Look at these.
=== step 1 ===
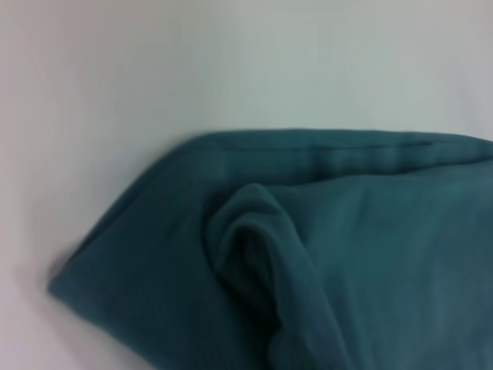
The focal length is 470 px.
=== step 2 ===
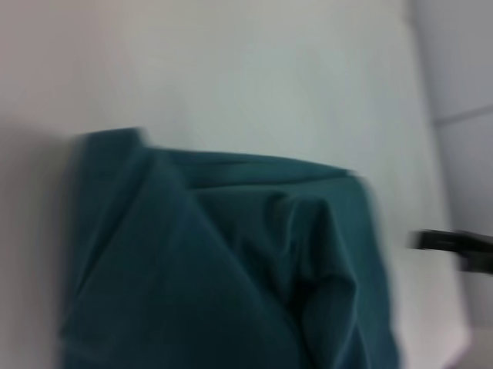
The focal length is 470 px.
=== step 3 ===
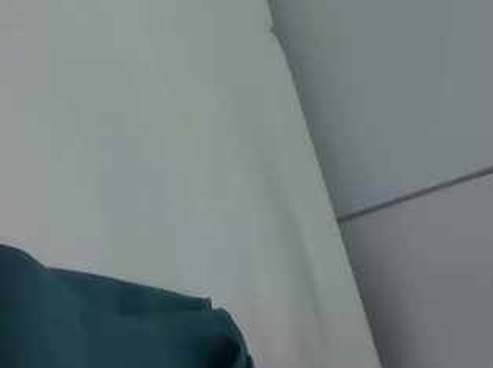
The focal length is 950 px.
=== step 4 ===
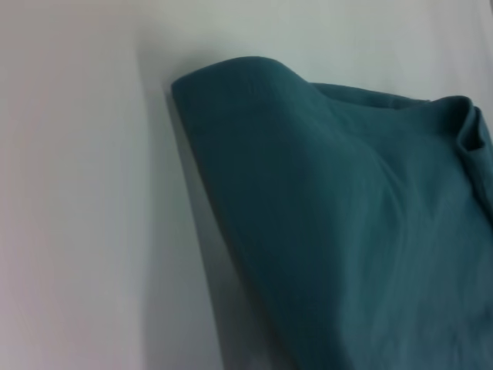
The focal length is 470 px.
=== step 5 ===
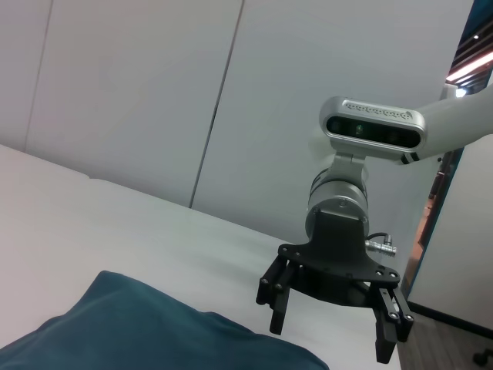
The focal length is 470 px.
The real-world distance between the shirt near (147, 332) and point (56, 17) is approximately 77.1 centimetres.
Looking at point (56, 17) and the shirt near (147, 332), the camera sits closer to the shirt near (147, 332).
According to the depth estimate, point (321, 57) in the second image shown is 55.1 centimetres from the camera.
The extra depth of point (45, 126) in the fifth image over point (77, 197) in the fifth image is 19.8 centimetres.
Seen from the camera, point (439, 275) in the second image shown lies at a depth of 72.6 centimetres.
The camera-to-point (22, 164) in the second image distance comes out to 24.0 centimetres.
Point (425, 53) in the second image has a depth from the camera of 89.0 centimetres.
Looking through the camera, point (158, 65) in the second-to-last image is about 18.5 centimetres away.
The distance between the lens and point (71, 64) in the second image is 27.6 centimetres.
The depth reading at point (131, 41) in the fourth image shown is 17.7 centimetres.
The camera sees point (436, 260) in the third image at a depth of 93.1 centimetres.
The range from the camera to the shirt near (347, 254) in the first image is 27.4 centimetres.
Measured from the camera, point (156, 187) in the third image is 56.7 centimetres away.
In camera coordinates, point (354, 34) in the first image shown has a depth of 33.2 centimetres.
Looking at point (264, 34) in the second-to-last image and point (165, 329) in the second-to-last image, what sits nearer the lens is point (165, 329) in the second-to-last image.
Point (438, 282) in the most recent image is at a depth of 248.7 centimetres.
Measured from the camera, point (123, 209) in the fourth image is 16.0 centimetres away.
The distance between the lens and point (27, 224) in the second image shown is 23.5 centimetres.
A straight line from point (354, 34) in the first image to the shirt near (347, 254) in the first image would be 15.9 centimetres long.
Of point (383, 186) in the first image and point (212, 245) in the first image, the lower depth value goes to point (212, 245) in the first image.
